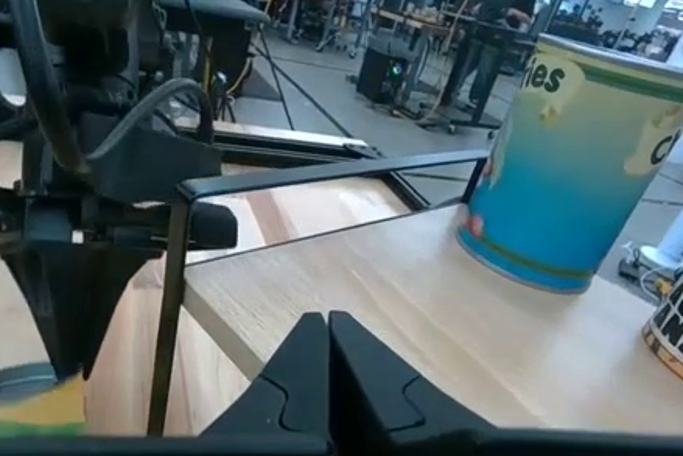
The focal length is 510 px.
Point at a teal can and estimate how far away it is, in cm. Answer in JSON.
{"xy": [604, 101], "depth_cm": 18.4}
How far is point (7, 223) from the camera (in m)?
0.23
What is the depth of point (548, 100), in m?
0.20
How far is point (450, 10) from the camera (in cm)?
407.1
